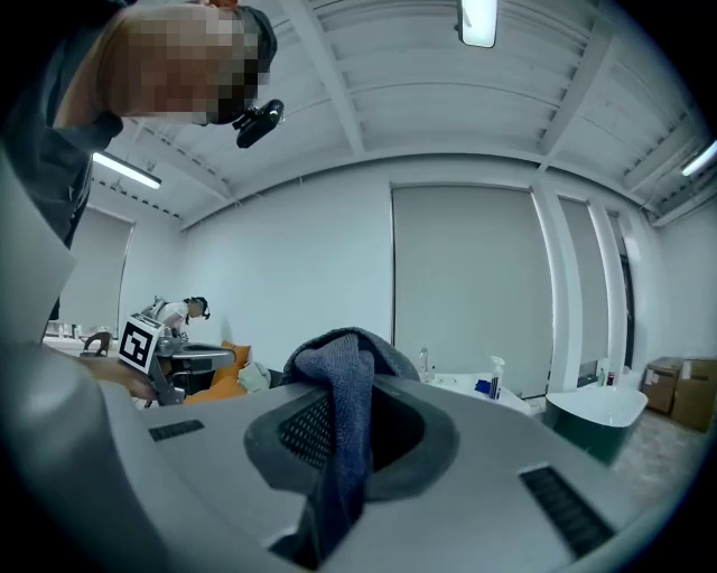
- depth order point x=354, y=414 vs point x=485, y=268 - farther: point x=485, y=268
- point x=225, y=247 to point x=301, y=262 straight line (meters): 1.42
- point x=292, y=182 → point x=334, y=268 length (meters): 1.28
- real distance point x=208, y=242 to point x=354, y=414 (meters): 3.30
